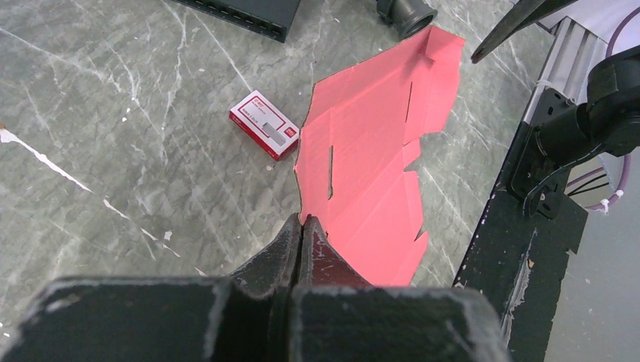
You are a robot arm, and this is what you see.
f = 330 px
<question>Checking: how far is pixel (32, 127) from my camera right now? Use cm. Digits only.</question>
<answer>28.6</answer>
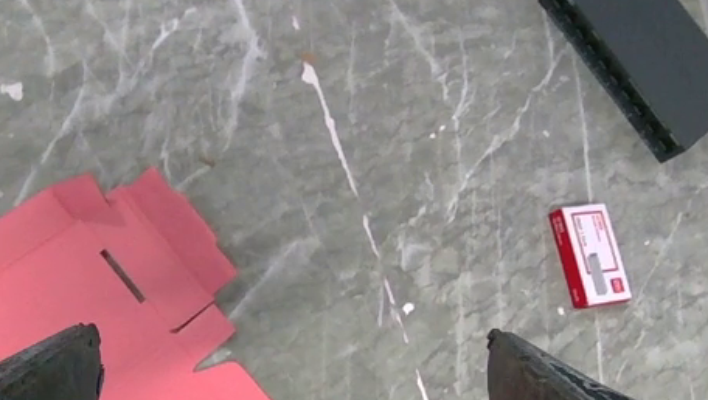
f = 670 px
<question>Checking: how far is pixel (97, 41) from my camera right now? Use cm. Digits only.</question>
<answer>39.9</answer>
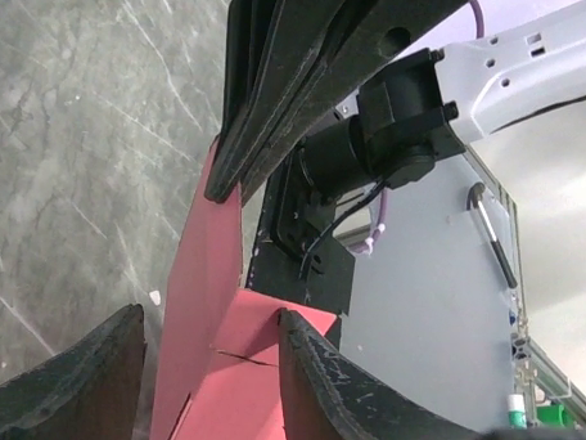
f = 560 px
<question>Checking: how far is pixel (103, 104) from my camera right now? Use cm. Digits only.</question>
<answer>37.2</answer>
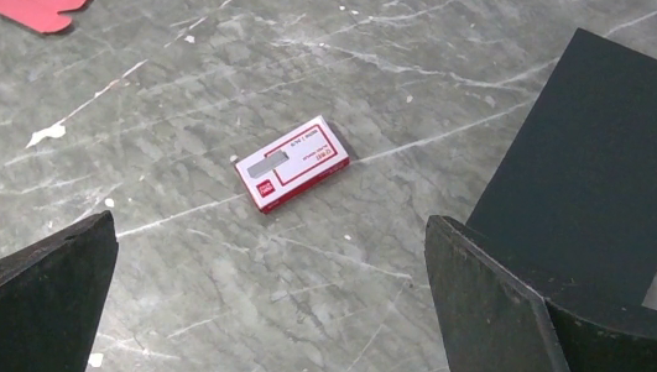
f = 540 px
<question>Checking: how far is pixel (460, 236) from my camera right now? Use cm. Digits only.</question>
<answer>12.4</answer>
